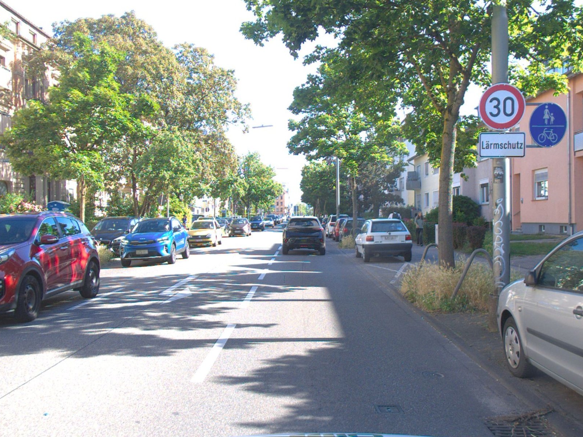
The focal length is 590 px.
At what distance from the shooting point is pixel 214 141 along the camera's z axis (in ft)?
150

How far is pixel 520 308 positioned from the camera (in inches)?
218

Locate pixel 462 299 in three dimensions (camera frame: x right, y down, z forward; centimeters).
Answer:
(278, 125, 950)

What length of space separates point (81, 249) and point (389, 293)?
20.0 ft

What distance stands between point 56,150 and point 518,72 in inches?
622

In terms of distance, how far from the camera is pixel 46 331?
7960 millimetres

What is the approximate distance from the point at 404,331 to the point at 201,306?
359cm

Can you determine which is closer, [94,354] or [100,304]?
[94,354]

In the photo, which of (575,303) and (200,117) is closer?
(575,303)

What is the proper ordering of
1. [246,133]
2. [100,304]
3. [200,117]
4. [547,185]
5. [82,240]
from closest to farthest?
1. [100,304]
2. [82,240]
3. [547,185]
4. [200,117]
5. [246,133]

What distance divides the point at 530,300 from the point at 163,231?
16534mm

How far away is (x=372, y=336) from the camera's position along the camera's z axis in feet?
25.4

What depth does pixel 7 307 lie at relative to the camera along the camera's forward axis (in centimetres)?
863

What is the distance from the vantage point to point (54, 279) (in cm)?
976

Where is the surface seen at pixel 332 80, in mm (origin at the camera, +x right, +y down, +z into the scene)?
(1051, -3386, 15089)

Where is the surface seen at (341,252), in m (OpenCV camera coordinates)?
(2.21, 1.40, 25.77)

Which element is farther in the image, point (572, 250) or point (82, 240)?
point (82, 240)

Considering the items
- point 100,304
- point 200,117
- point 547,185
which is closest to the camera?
point 100,304

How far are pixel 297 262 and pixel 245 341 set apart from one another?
1256cm

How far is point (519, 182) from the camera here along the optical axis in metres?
37.3

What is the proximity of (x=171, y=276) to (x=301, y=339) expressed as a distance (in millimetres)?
8062

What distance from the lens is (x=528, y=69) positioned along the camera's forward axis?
13.4 metres

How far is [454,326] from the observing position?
8.34 m
